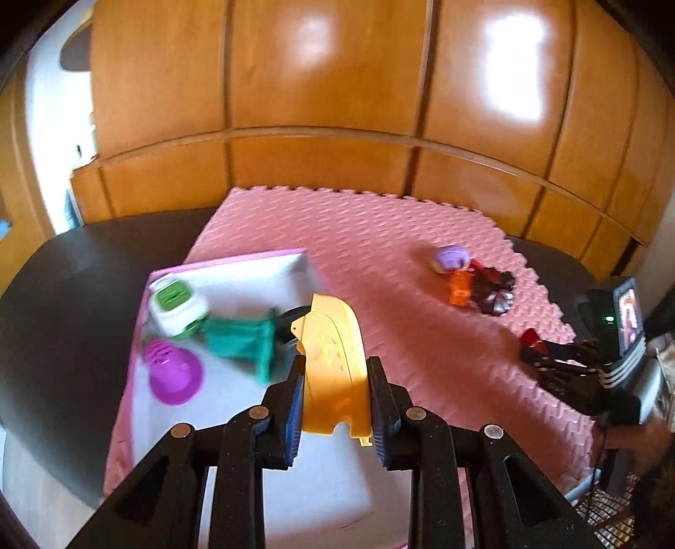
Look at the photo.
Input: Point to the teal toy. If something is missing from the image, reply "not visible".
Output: (241, 342)
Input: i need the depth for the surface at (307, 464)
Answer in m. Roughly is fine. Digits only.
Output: 0.16
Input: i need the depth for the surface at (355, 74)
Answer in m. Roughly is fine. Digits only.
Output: 0.35
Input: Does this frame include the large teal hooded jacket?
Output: No
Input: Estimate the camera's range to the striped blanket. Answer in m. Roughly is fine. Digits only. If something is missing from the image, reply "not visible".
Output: not visible
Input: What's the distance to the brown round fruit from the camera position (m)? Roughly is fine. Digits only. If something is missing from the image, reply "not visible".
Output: not visible
